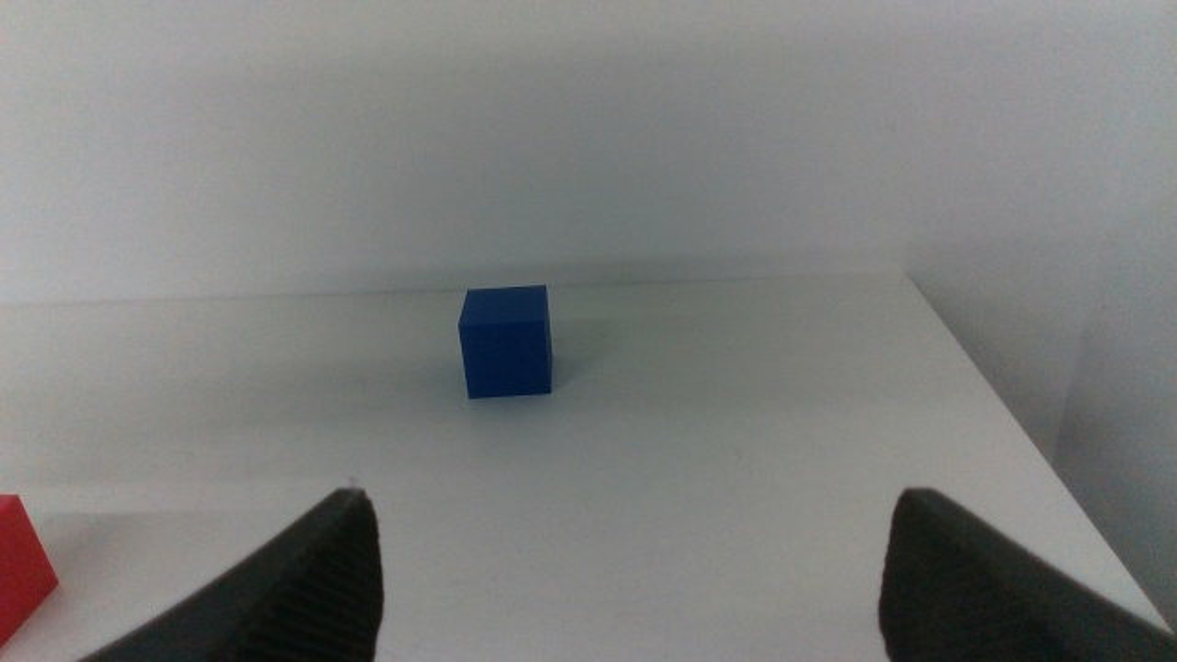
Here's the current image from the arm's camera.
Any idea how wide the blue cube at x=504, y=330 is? Maybe 5.2 centimetres.
